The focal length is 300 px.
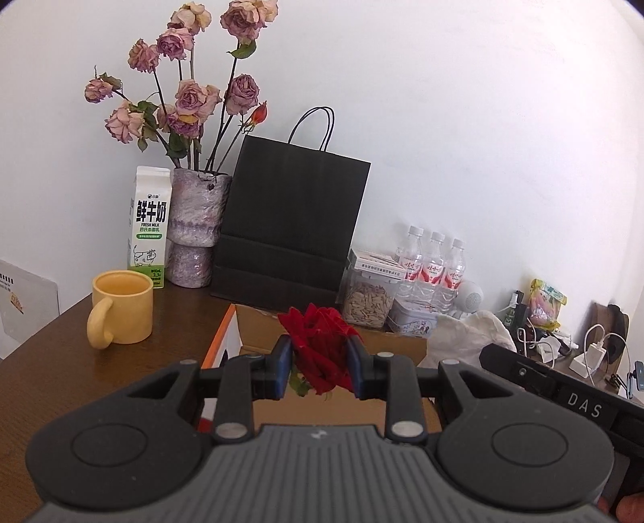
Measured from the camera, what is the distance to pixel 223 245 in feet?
1.874

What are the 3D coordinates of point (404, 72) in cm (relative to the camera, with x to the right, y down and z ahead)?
(20.5, -48.1, 60.1)

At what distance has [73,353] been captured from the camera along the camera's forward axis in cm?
28.4

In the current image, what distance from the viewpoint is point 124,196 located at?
24.51 inches

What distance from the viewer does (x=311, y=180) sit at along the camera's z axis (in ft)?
1.821

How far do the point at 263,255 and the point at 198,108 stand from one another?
30.3cm

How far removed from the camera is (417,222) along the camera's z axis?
0.700m

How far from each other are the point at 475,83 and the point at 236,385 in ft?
2.862

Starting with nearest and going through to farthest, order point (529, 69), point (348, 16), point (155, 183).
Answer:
1. point (155, 183)
2. point (348, 16)
3. point (529, 69)

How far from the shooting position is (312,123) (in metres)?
0.615

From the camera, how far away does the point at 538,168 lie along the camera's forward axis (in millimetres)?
685

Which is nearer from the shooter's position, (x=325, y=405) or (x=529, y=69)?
(x=325, y=405)

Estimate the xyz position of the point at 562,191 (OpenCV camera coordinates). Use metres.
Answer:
(0.773, -0.249, 0.708)

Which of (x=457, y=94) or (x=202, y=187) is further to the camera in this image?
(x=457, y=94)

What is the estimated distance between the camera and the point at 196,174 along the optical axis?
512mm

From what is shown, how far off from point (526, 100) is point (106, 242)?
4.105ft

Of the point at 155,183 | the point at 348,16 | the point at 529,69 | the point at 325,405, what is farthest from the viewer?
the point at 529,69

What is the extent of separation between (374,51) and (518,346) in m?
0.846

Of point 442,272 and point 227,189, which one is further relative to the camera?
point 442,272

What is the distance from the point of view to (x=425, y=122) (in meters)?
0.638

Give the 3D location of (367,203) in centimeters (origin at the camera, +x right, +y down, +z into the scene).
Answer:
(10.9, -15.2, 68.1)

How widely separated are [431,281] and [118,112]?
2.431 ft

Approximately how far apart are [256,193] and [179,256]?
206mm
